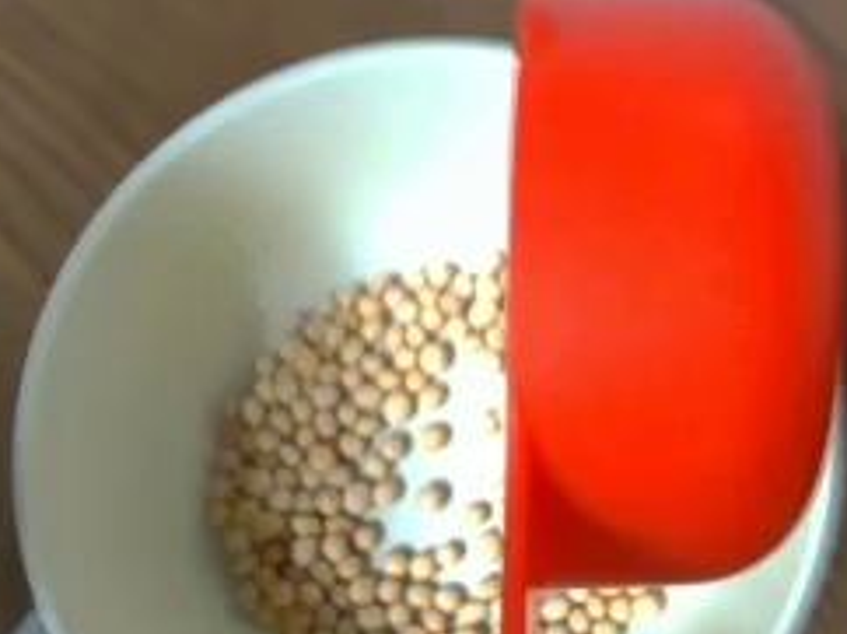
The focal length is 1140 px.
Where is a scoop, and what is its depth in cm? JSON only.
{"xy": [680, 218], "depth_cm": 9.0}
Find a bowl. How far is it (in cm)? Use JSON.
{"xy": [320, 187], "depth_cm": 27.8}
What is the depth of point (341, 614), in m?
0.282
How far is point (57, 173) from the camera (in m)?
0.371
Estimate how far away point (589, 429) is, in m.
0.091
